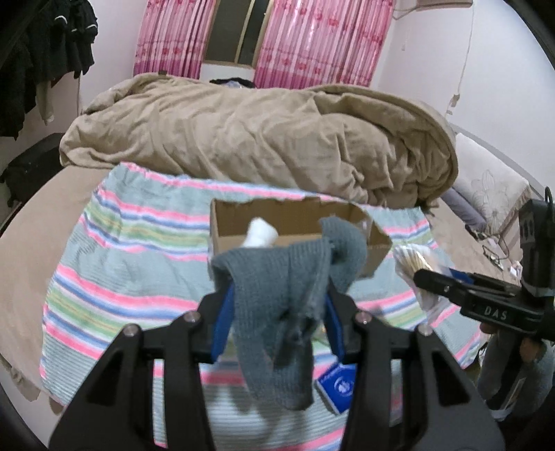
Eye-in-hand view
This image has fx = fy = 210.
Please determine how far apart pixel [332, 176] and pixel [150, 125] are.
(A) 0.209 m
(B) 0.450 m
(B) 0.450 m
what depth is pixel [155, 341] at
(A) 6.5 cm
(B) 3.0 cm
(A) 6.5 cm
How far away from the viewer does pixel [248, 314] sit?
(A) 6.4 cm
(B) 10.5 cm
(B) 10.5 cm
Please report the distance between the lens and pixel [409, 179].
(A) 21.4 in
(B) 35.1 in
(A) 21.4 in
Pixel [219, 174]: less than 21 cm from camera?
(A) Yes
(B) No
(B) No
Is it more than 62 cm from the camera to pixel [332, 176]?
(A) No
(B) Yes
(A) No
